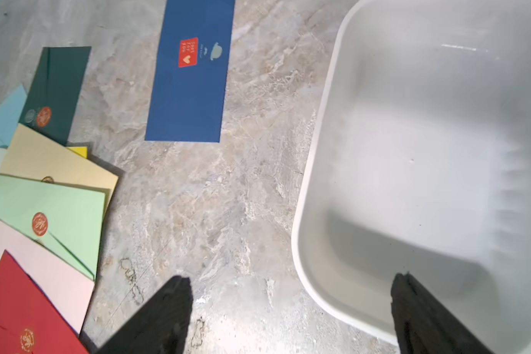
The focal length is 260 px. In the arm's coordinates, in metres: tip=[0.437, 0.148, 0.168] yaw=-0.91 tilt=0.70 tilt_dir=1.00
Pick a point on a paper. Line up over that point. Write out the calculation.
Paper: pixel (188, 91)
Going straight down, the gripper lands at: (333, 229)
Error right in the picture ≈ -0.172 m
Error up in the picture ≈ 0.147 m
Picture right, in the arm's axes = (cos(yaw), sin(yaw)) = (cos(-0.91), sin(-0.91)) = (0.614, -0.790)
Picture up, in the arm's axes = (-sin(yaw), cos(yaw)) = (0.790, 0.614)
Move = error right * picture right + error up * picture up = -0.172 * (0.614, -0.790) + 0.147 * (0.790, 0.614) = (0.011, 0.226) m
New position = tip + move = (0.437, 0.148) + (0.011, 0.226) = (0.448, 0.374) m
Distance to move = sqrt(0.011^2 + 0.226^2) = 0.226 m
Lined up before moving (within 0.02 m)? 0.226 >= 0.02, so no
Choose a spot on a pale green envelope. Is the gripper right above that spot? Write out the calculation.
Pale green envelope: pixel (71, 206)
Going straight down, the gripper lands at: (333, 229)
Error right in the picture ≈ -0.338 m
Error up in the picture ≈ 0.013 m
Picture right, in the arm's axes = (cos(yaw), sin(yaw)) = (cos(-0.91), sin(-0.91)) = (0.614, -0.790)
Picture up, in the arm's axes = (-sin(yaw), cos(yaw)) = (0.790, 0.614)
Move = error right * picture right + error up * picture up = -0.338 * (0.614, -0.790) + 0.013 * (0.790, 0.614) = (-0.197, 0.275) m
New position = tip + move = (0.437, 0.148) + (-0.197, 0.275) = (0.240, 0.423) m
Distance to move = sqrt((-0.197)^2 + 0.275^2) = 0.338 m
Lined up (within 0.02 m)? 0.338 >= 0.02, so no
